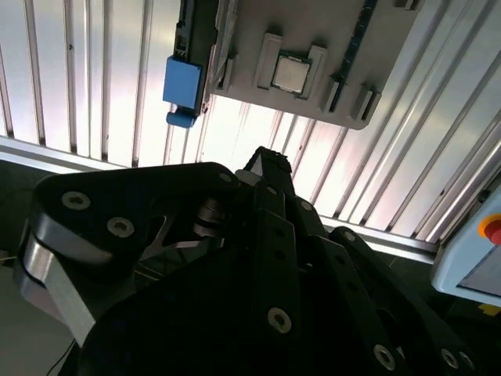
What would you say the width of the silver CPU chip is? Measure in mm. Approximately 32mm
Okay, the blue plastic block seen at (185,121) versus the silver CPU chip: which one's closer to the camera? The blue plastic block
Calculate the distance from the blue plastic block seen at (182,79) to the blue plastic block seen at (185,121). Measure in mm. Approximately 26mm
